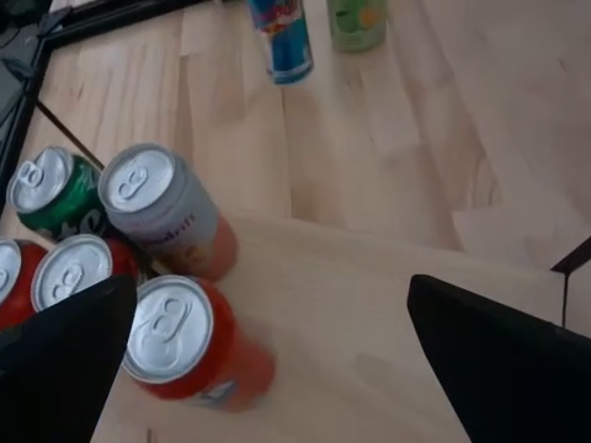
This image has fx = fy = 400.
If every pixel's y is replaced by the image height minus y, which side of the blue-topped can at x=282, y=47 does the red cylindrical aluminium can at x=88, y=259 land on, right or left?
Left.
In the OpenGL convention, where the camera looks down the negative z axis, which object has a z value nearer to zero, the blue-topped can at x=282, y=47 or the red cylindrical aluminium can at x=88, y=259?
The red cylindrical aluminium can.
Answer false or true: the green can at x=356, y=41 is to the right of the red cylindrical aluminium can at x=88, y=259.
True.
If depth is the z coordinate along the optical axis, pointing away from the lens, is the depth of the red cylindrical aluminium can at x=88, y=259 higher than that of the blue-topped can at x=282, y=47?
No.
